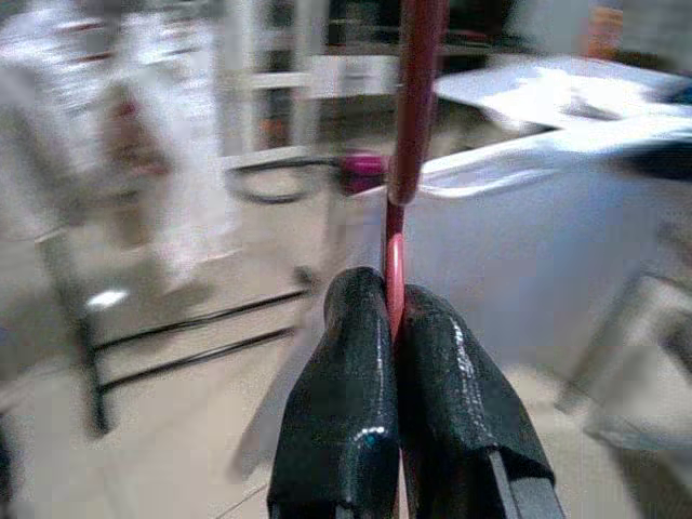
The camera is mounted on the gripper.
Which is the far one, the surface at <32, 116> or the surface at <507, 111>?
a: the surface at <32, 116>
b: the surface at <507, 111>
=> b
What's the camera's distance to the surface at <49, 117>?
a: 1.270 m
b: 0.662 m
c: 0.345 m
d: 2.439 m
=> b
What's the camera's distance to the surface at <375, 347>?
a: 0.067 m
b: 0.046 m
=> a
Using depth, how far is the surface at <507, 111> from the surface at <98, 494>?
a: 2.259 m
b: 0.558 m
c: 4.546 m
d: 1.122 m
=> d
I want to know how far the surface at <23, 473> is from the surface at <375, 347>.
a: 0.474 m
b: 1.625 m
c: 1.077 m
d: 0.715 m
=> c
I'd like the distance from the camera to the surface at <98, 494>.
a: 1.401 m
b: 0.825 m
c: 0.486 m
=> b
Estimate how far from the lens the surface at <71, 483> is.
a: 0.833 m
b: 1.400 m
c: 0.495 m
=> a
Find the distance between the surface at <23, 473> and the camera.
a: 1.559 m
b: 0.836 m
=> b
